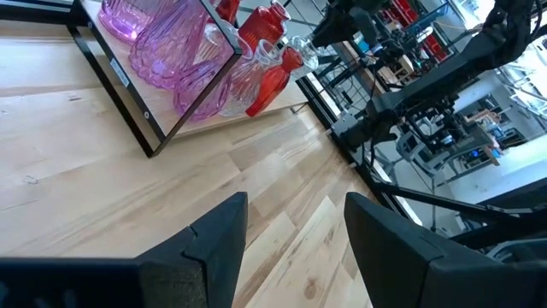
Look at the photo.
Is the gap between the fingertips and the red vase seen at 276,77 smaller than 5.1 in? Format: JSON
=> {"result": false}
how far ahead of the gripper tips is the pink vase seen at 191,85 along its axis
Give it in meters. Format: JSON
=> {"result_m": 0.212}
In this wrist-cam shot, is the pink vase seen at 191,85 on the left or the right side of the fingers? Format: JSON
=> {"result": "left"}
